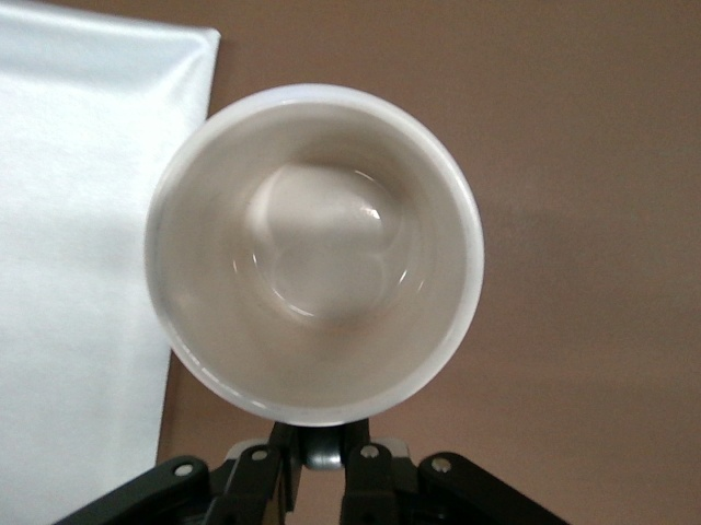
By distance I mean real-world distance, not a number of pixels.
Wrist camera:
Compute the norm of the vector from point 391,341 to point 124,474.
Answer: approximately 0.179 meters
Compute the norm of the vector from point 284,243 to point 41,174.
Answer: approximately 0.140 meters
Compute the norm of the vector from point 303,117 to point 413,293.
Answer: approximately 0.082 meters
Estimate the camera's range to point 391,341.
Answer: approximately 0.156 meters
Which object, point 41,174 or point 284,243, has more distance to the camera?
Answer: point 41,174
